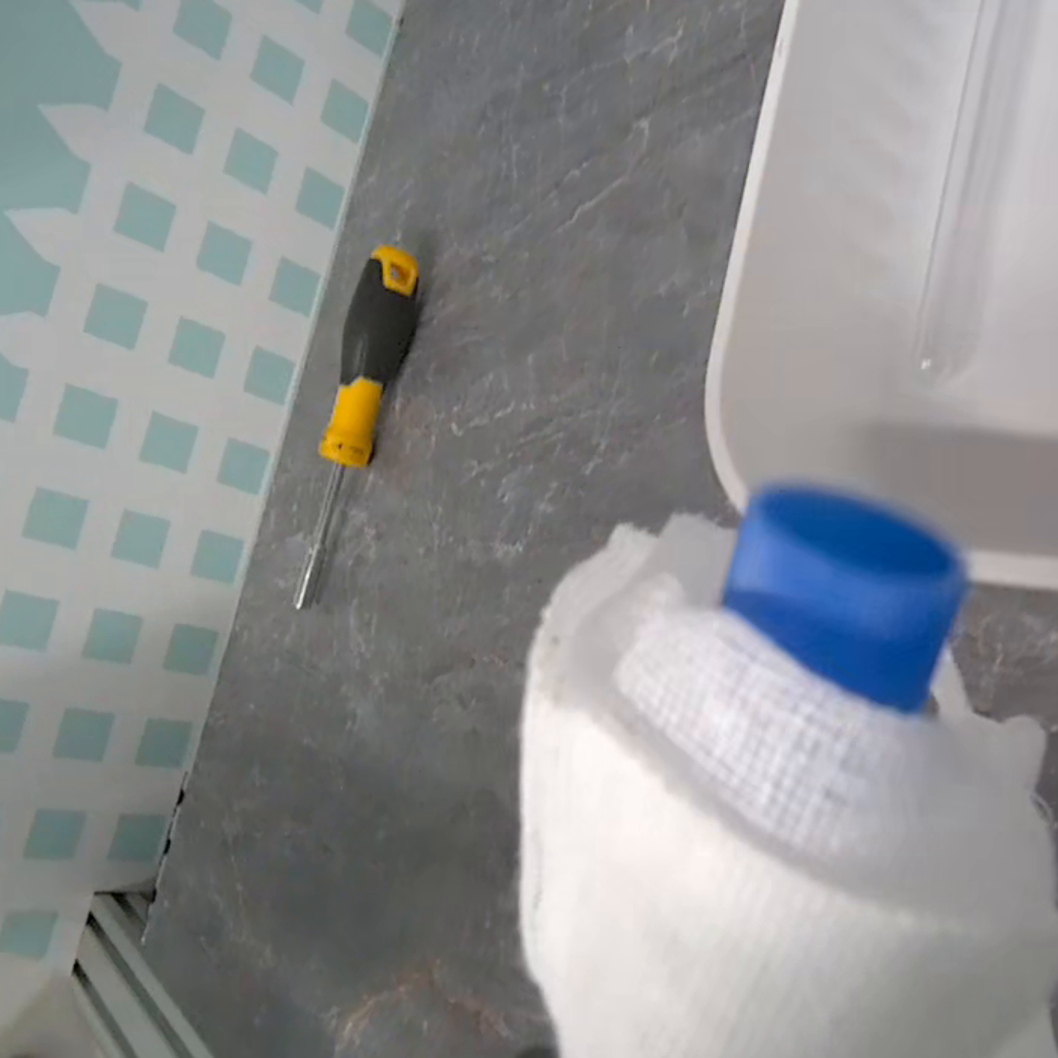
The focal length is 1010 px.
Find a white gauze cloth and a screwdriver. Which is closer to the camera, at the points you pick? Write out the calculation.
White gauze cloth: pixel (724, 820), depth ≈ 6.9 cm
Screwdriver: pixel (382, 311), depth ≈ 48.2 cm
Comparison: 6.9 < 48.2
Closer to the camera: white gauze cloth
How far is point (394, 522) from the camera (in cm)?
45.7
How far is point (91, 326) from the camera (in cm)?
59.3
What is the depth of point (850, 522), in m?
0.074
